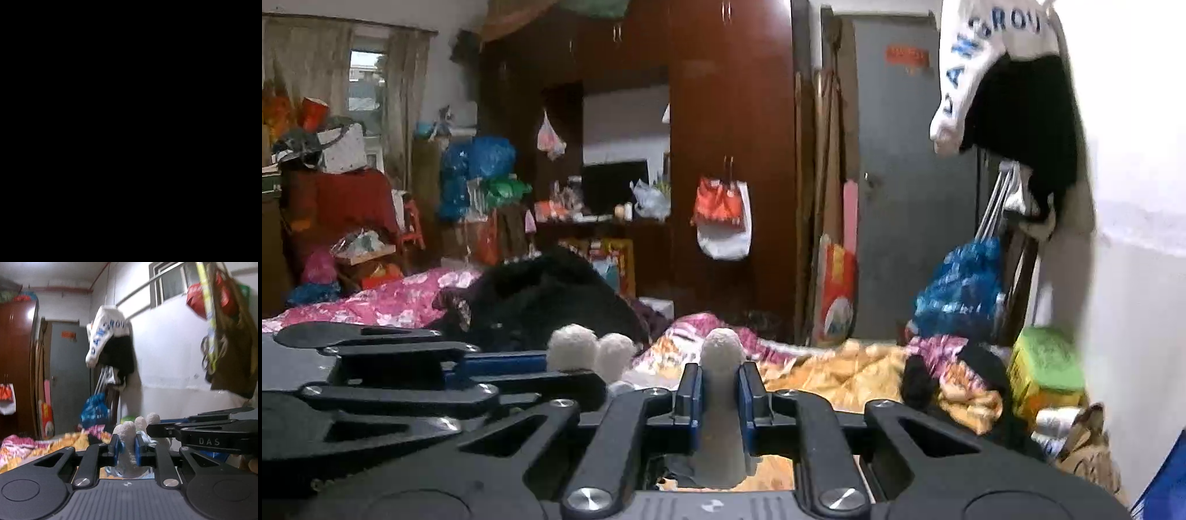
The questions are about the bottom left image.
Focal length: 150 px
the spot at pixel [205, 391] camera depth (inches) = 30.8
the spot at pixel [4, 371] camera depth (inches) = 62.9
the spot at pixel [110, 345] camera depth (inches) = 48.9
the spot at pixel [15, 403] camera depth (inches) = 66.7
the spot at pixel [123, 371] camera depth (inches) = 53.6
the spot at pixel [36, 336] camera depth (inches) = 86.8
